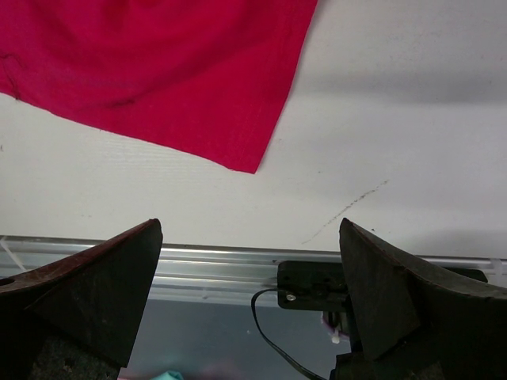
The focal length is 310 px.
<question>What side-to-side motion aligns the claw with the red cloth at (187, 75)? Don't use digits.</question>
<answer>five centimetres left</answer>
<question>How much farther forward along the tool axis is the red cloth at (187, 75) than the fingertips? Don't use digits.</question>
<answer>eleven centimetres</answer>
